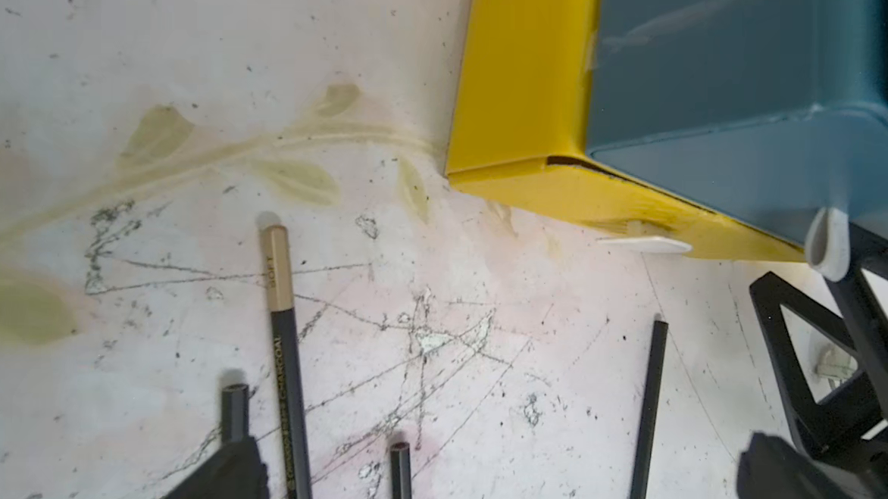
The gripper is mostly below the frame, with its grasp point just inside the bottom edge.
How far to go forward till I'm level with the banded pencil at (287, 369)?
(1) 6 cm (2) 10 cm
1
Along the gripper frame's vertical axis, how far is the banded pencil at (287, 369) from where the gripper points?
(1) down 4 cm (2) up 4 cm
1
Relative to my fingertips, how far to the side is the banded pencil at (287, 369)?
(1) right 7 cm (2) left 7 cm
2
